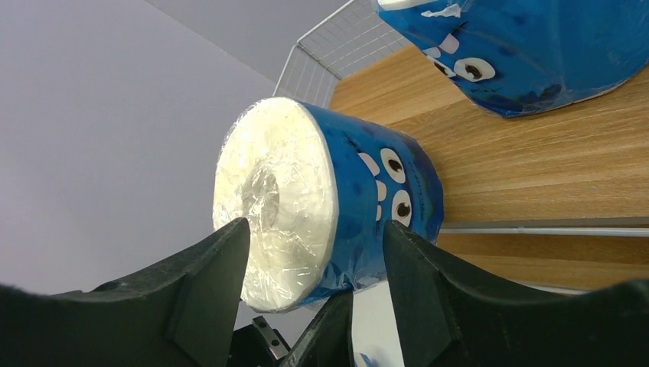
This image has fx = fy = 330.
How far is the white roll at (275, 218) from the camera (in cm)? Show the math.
Real size ≈ 10.0 cm
Endpoints: (275, 98), (275, 311)
Size in the image = 311 - 98 = 213 px
Distance from the camera = focal length · real size / size in the image = 330 · 10.0 / 213 = 15.5 cm
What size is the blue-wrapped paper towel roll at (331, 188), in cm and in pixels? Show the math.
Real size ≈ 13.1 cm
Endpoints: (214, 222), (429, 160)
Size in the image = √((429 - 214)² + (222 - 160)²) = 224 px
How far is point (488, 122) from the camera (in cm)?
21.3
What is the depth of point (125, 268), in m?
0.586
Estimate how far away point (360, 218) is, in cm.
14.4
